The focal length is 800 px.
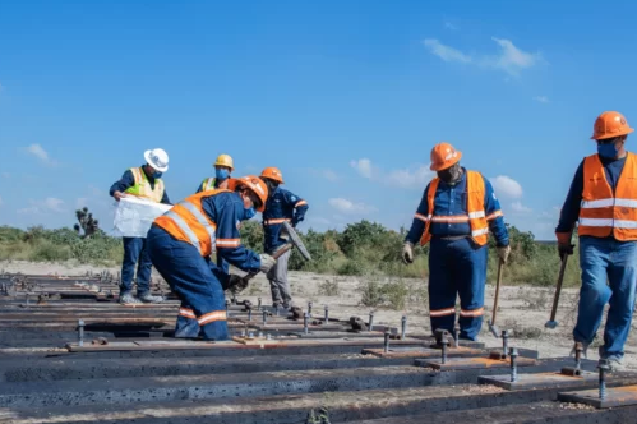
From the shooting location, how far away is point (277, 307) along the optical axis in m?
10.1

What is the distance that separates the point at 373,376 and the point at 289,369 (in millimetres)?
676

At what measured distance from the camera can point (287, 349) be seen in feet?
19.0

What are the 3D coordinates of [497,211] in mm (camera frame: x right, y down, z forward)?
(1640, -5, 7333)

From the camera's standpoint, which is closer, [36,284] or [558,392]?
[558,392]

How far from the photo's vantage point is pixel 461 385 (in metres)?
4.35

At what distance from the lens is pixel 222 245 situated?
6.02 m

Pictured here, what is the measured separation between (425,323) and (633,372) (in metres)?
6.83

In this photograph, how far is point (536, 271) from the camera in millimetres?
22935

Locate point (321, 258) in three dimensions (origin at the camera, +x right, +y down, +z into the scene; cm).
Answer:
(9, 158, 2700)

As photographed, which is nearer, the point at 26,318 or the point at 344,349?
the point at 344,349

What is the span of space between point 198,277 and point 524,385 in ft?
8.77

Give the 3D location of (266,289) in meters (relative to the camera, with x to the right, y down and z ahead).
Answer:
(-1.24, 1.83, 18.86)

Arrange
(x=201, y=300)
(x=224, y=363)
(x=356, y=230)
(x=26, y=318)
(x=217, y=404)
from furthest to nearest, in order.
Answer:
(x=356, y=230)
(x=26, y=318)
(x=201, y=300)
(x=224, y=363)
(x=217, y=404)

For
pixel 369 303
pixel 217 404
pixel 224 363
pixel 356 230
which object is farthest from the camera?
pixel 356 230

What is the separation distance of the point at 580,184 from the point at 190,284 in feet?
10.6

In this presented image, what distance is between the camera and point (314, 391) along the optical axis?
4.32 metres

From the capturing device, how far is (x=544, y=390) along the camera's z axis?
4.19m

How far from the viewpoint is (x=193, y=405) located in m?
3.56

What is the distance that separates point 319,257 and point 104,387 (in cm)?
2320

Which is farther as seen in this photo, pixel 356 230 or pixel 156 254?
pixel 356 230

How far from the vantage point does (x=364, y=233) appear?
33.9 meters

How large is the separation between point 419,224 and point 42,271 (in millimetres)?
17060
